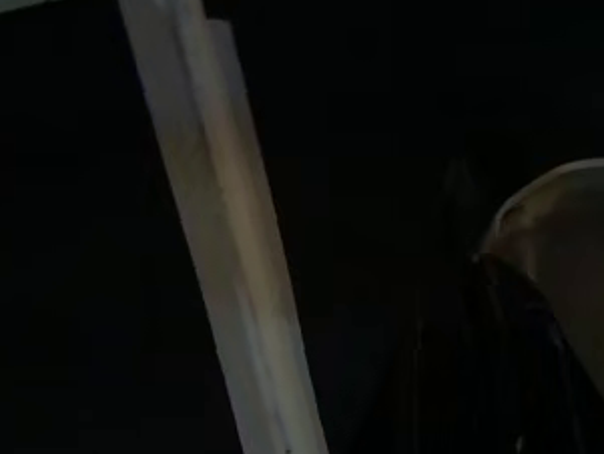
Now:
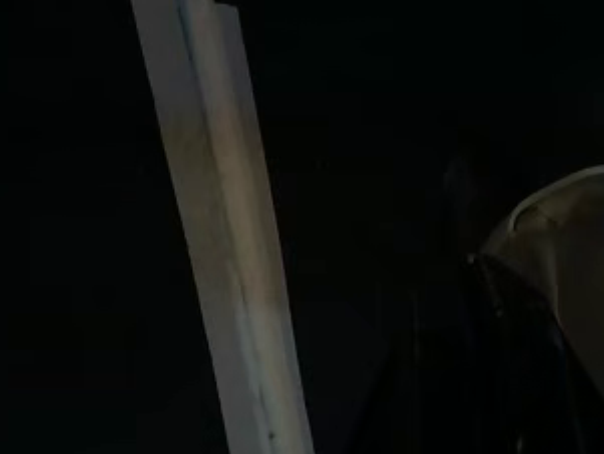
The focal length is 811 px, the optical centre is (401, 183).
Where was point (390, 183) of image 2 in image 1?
[391, 189]
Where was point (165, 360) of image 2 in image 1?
[177, 375]
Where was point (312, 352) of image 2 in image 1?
[322, 361]
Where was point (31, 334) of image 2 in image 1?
[44, 356]
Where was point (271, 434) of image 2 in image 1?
[286, 444]
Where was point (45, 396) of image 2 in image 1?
[61, 417]
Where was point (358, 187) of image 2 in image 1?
[359, 194]
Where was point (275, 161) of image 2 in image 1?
[276, 173]
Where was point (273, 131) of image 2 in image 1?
[272, 143]
